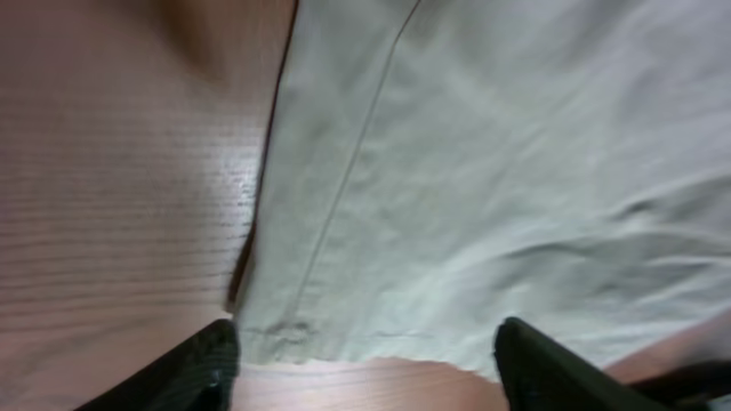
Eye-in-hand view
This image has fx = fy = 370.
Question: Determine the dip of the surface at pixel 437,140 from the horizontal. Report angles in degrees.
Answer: 0°

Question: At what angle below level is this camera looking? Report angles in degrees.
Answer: 56°

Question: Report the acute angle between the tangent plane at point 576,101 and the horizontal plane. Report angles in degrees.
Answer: 1°

